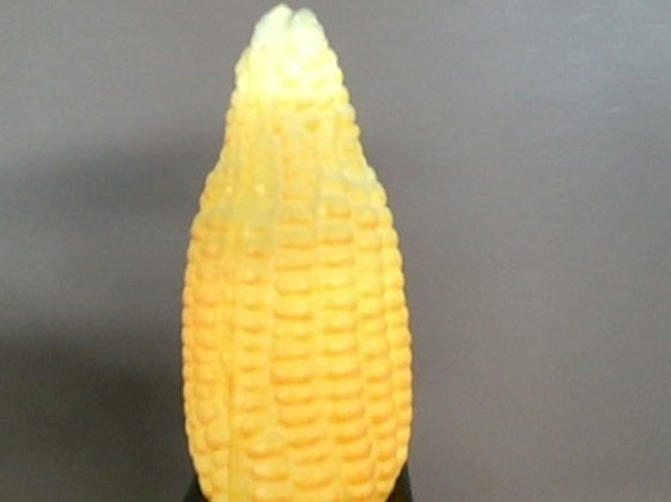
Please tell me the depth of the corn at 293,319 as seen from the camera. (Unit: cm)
11.3
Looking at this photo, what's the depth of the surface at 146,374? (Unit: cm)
35.7
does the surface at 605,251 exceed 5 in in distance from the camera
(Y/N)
Y.
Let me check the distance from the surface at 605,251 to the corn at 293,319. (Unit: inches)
9.9
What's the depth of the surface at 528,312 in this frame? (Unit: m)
0.337
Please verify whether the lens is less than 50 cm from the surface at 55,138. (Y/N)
Y.
